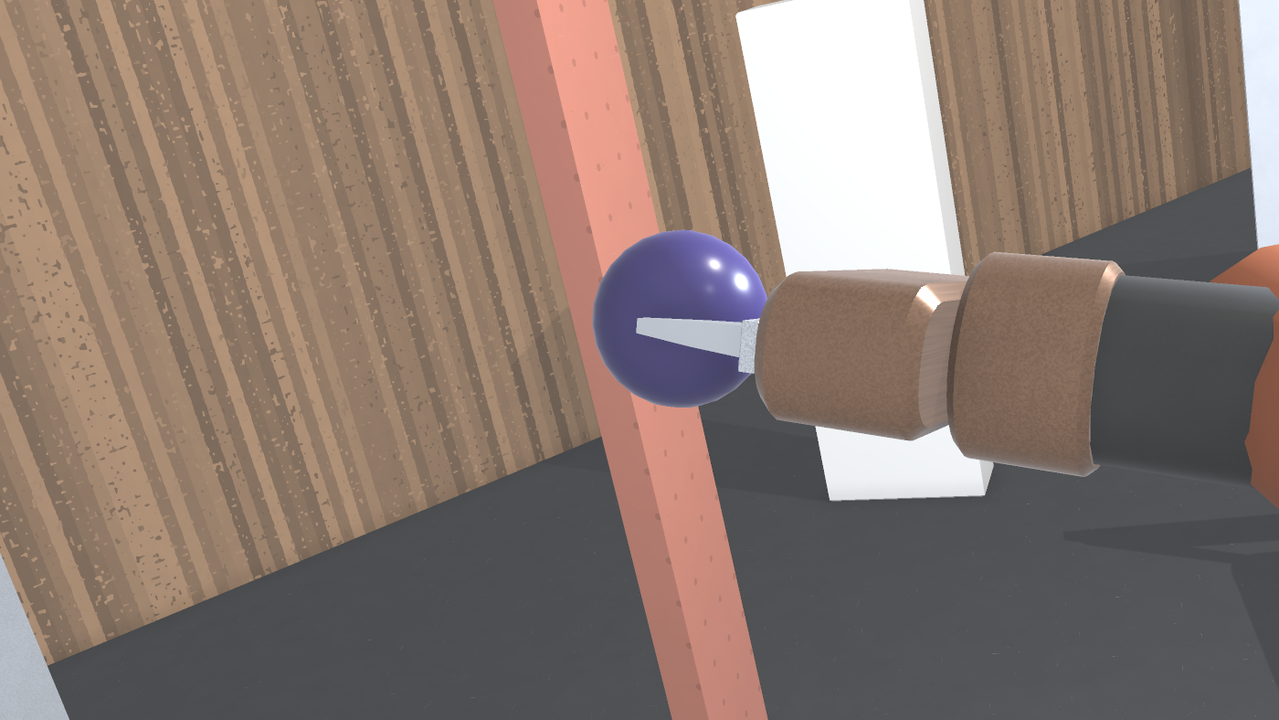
**What's the spatial distance between the spot at (443, 313) and the ball at pixel (674, 291)? (Unit: metres)**
2.48 m.

**What's the spatial distance between the spot at (1052, 386) and the spot at (1201, 491)? (Unit: metres)**
2.00 m.

**What's the spatial distance between the spot at (822, 432) and the spot at (577, 578)? (Unit: metres)**
0.56 m.

**What's the spatial distance between the spot at (198, 174) and the spot at (977, 430)? (Unit: metres)**
2.43 m.

**Tell me if the ball at pixel (674, 291) is nearer to the camera than 0.19 m. Write 1 for yes and 0 for no.**
0

**Let me know the depth of the spot at (1201, 491). (Unit: metres)**
2.14 m.

